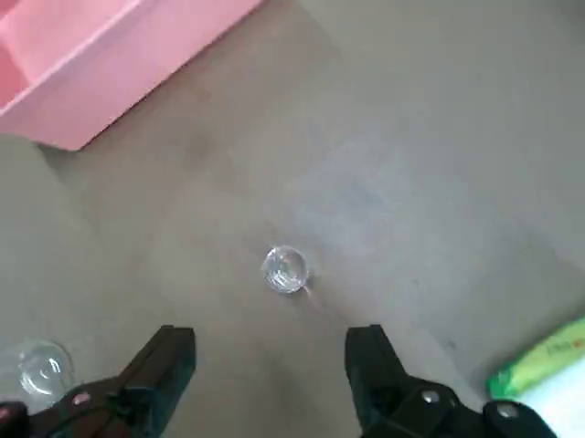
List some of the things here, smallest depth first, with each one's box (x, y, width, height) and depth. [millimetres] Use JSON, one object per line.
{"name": "green plastic package", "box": [487, 318, 98, 81], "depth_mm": 267}
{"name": "small clear glass", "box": [261, 245, 48, 50], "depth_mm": 345}
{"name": "small clear glass", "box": [19, 341, 56, 69], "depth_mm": 369}

